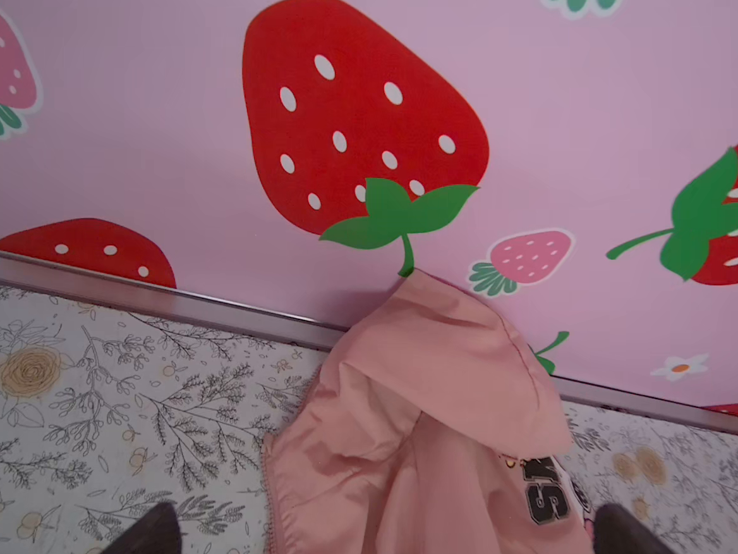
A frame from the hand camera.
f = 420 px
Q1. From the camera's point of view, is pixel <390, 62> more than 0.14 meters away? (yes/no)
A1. Yes

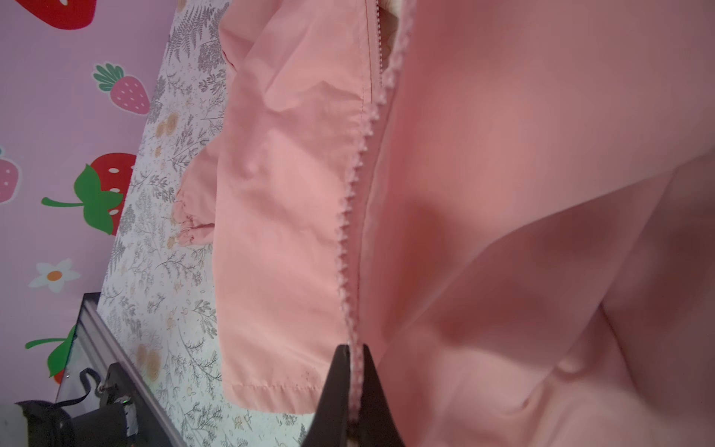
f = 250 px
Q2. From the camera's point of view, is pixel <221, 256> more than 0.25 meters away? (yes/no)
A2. No

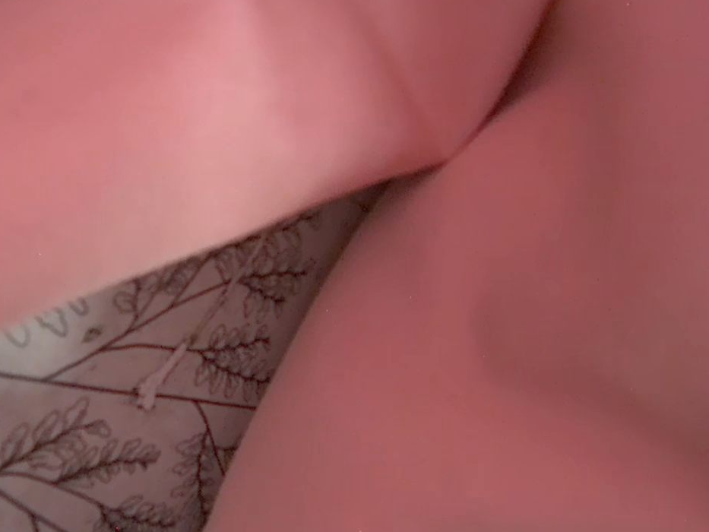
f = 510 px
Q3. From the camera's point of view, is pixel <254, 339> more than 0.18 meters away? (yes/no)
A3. No

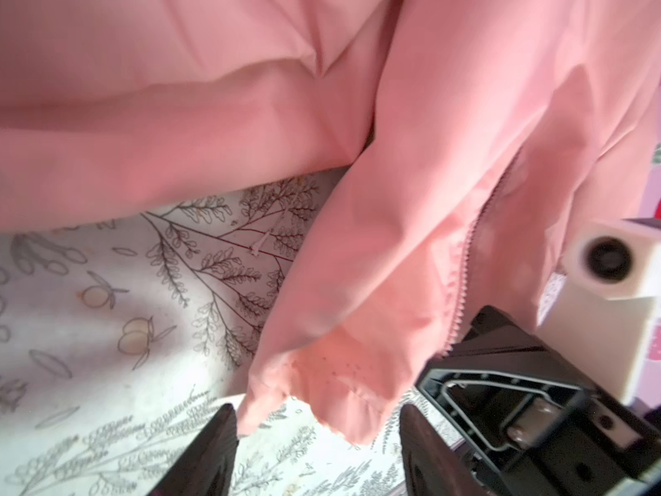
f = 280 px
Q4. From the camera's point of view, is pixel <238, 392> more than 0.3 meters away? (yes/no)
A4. No

